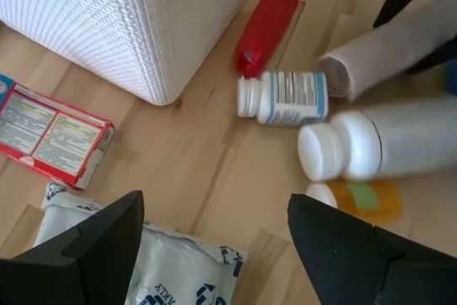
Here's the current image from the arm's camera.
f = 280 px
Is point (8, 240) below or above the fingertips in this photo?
In the photo, point (8, 240) is below the fingertips.

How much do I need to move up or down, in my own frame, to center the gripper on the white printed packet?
Shift 4.0 in down to line up.

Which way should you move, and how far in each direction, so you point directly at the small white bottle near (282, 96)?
3.2 in right and 0.7 in up.

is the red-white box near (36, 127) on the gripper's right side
Nope

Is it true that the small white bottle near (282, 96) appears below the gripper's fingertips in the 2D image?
Nope.

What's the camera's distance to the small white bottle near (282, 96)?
The depth is 10.9 in.

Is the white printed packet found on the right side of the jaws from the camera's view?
Nope

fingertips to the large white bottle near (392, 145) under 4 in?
Nope

